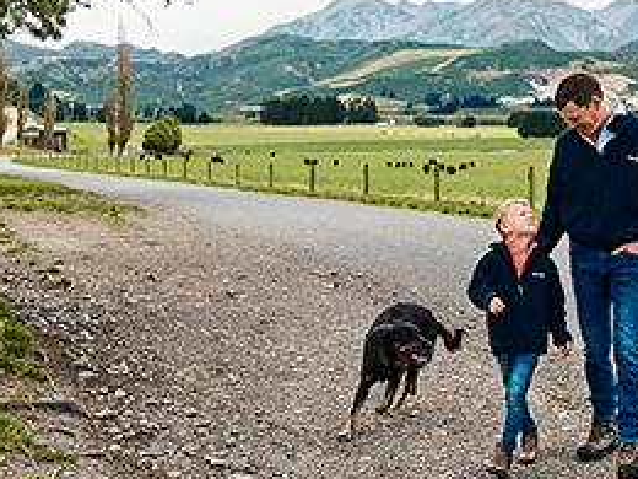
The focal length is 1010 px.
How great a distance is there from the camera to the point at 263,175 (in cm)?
5289

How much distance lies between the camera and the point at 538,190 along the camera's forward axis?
41.0m

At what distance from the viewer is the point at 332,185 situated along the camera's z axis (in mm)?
41255

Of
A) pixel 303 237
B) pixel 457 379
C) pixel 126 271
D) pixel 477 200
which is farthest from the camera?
pixel 477 200

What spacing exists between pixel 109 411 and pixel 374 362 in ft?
8.03

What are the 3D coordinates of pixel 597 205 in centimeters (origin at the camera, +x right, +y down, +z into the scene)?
(179, -22, 644)

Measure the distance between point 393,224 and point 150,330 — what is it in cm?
1208

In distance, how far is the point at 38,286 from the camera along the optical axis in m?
14.6

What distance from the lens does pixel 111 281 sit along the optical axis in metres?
15.0

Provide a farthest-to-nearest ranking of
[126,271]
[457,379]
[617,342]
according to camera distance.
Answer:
[126,271]
[457,379]
[617,342]

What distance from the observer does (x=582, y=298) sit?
667 cm

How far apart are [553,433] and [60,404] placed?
399 centimetres

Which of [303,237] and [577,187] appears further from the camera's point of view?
[303,237]

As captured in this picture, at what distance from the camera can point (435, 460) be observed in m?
7.10

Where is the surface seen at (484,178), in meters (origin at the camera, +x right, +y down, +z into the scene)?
(7.92, -2.95, 48.00)

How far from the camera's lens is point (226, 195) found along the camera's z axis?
112ft

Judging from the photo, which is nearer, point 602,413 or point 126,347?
point 602,413

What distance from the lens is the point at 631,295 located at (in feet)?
21.0

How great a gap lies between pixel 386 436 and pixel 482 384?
5.66 feet

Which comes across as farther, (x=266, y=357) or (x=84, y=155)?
(x=84, y=155)

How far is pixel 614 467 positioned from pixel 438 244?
1271cm

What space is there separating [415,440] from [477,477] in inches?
35.7

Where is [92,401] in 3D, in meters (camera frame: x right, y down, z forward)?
(-1.97, 1.40, 8.97)
